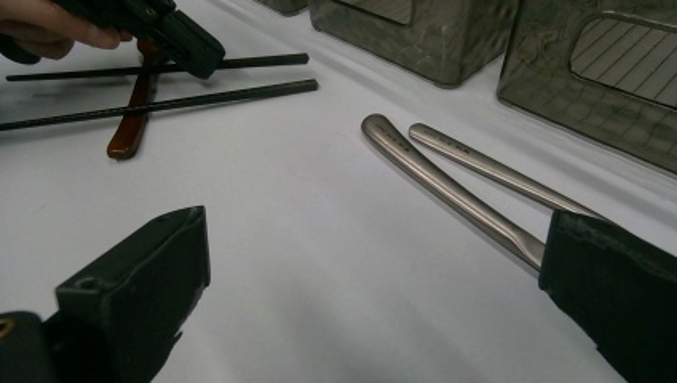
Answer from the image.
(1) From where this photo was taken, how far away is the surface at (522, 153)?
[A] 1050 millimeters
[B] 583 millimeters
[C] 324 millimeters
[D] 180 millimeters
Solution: [D] 180 millimeters
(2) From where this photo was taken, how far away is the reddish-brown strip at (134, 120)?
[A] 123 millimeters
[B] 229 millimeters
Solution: [B] 229 millimeters
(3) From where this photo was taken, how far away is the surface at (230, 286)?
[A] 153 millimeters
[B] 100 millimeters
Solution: [A] 153 millimeters
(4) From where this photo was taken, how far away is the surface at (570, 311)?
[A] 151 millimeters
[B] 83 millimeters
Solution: [B] 83 millimeters
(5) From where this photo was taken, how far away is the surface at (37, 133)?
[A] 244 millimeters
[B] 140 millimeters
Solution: [A] 244 millimeters
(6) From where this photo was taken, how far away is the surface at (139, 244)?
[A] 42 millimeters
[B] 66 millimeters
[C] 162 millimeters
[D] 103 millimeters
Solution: [B] 66 millimeters
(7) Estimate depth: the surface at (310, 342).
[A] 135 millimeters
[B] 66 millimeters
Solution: [A] 135 millimeters
